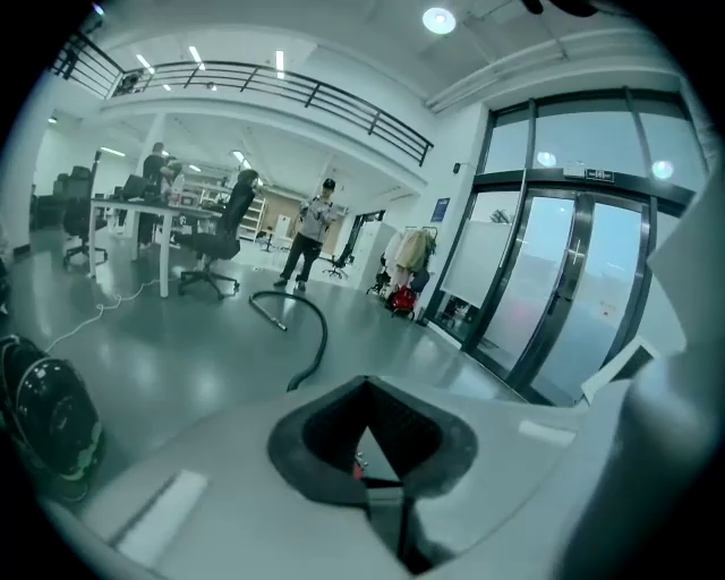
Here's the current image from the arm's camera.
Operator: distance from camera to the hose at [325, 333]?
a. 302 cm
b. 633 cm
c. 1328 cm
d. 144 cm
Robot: d.
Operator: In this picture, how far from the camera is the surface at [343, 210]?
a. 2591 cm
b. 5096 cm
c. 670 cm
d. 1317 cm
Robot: c.
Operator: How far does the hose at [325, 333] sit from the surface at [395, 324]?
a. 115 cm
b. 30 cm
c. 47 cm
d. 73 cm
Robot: a.
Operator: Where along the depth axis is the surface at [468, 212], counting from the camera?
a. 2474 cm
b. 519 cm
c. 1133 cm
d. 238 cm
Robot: d.
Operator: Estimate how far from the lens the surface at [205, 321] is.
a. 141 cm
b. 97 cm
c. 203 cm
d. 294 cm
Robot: b.
